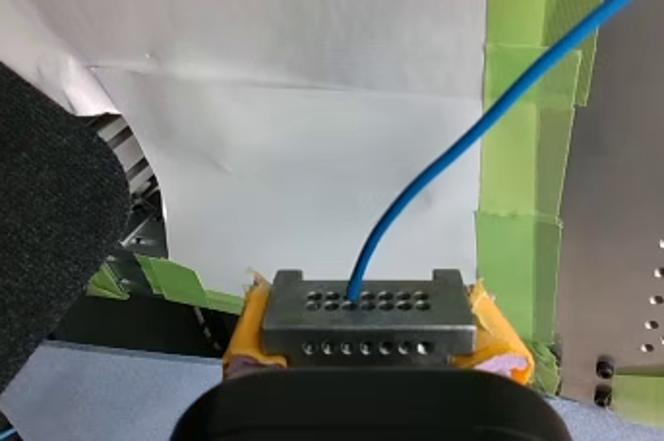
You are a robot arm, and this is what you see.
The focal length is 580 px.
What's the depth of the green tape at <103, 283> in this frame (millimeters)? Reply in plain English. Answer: In this image, the depth of the green tape at <103, 283> is roughly 544 mm.
